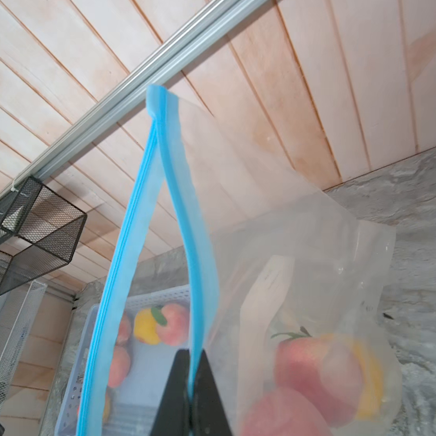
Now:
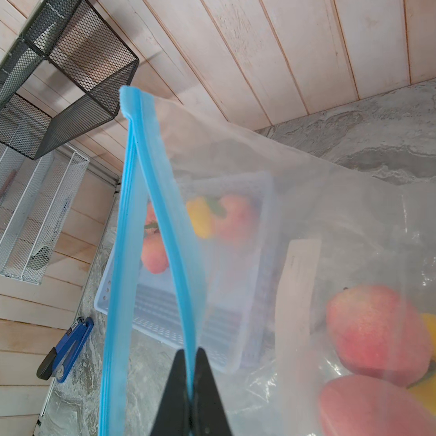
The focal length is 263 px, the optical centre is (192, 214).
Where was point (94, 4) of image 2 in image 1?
[48, 183]
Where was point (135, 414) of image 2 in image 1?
out of view
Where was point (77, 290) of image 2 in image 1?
[34, 425]
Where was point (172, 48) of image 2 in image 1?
[112, 200]
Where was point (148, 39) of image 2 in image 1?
[93, 197]
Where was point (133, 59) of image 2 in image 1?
[82, 213]
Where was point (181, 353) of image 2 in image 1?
on the gripper
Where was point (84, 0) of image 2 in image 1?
[44, 186]
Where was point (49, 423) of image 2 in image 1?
out of view
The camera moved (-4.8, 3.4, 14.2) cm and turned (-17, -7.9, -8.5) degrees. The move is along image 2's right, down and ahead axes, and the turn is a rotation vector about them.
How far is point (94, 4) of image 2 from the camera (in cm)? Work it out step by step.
Match in image 1: (48, 183)
Lens distortion: small, but non-square pixels can throw off triangulation
Estimated depth ~ 41.3 cm
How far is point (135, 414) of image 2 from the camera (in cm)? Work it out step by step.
Match in image 1: out of view, so can't triangulate
Estimated depth ~ 47.1 cm
